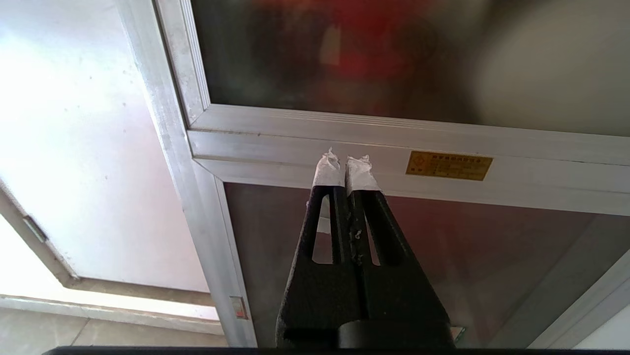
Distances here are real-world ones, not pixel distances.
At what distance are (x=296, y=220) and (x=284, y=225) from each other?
0.02 m

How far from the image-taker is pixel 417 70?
30.3 cm

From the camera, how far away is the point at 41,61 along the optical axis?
57.1cm

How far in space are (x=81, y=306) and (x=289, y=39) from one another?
1261mm

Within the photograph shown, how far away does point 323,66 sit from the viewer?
1.014 ft

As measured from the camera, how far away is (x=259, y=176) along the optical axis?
39.5 centimetres

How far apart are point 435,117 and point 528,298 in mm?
366

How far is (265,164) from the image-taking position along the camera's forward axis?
384mm

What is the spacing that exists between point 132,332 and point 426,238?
44.64 inches

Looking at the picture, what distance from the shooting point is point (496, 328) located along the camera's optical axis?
21.81 inches

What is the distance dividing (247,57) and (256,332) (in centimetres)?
56.5

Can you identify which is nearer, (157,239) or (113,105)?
(113,105)

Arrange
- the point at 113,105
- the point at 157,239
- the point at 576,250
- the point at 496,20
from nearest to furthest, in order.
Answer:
the point at 496,20
the point at 576,250
the point at 113,105
the point at 157,239

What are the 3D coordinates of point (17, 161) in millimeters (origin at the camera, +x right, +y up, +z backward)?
(-702, 37, -737)

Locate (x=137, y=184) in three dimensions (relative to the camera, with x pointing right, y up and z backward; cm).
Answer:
(-41.8, -1.7, -73.6)

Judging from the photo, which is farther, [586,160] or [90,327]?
[90,327]

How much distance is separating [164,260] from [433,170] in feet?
2.78

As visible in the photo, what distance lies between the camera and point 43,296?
108.7 cm

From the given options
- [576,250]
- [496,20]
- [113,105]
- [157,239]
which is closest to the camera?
[496,20]

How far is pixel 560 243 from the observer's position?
40.8 cm

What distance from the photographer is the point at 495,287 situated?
481mm

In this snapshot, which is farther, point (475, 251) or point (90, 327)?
point (90, 327)

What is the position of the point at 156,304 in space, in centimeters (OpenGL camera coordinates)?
(-53.0, -42.2, -104.1)
